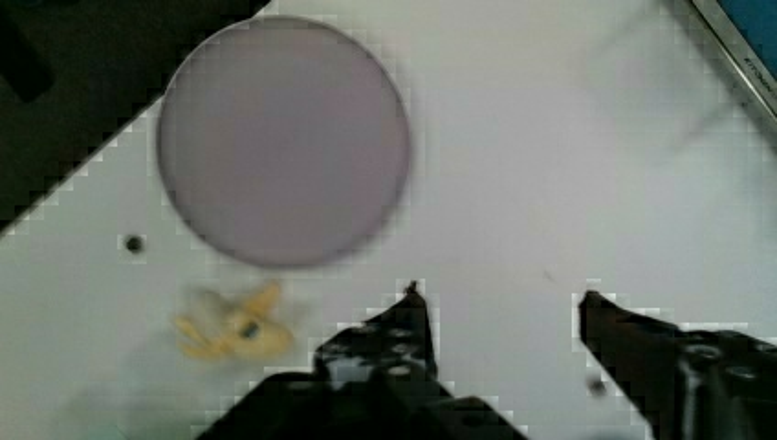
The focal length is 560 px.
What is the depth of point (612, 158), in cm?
54.0
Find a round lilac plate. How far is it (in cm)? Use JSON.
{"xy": [283, 138], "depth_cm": 51.8}
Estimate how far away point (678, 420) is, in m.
0.124
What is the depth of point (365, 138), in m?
0.527
